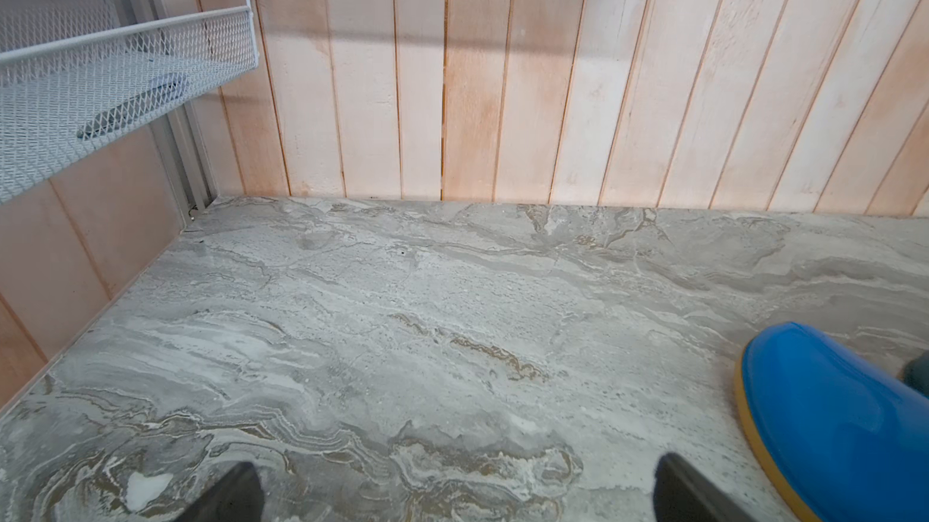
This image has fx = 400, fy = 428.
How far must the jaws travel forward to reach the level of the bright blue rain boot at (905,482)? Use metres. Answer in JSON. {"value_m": 0.052}
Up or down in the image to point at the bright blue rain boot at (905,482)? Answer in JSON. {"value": "down"}
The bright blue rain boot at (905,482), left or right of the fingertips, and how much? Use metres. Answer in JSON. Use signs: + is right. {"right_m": 0.200}
